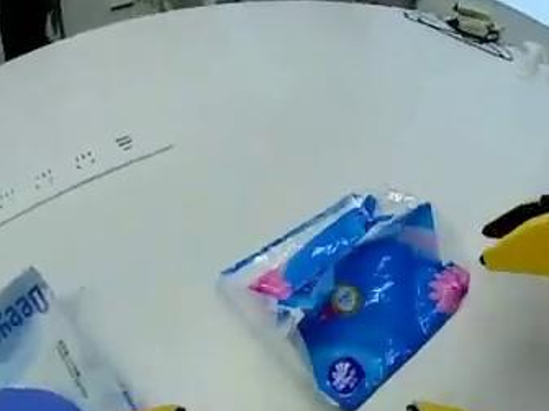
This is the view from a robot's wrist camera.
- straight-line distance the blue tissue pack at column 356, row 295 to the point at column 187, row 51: 18 inches.
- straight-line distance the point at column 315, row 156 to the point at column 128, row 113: 8 inches.
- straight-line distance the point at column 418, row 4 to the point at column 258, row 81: 86 inches.
